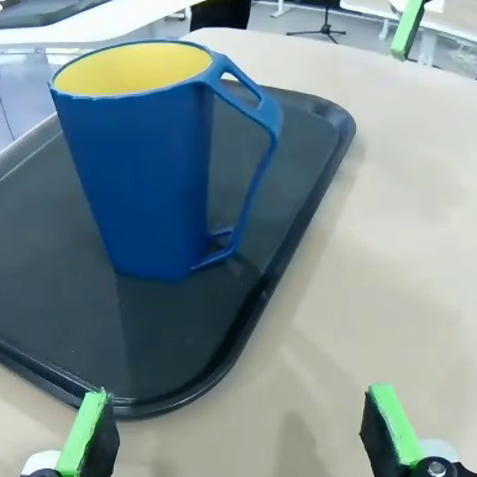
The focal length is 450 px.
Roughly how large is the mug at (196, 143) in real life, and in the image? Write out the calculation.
Actual size ≈ 10.2 cm
Edges: (81, 184), (282, 113)
Size in the image = sqrt((282 - 81)^2 + (184 - 113)^2) = 213 px
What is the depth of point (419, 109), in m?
0.425
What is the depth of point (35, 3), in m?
0.829
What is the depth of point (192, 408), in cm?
20.4
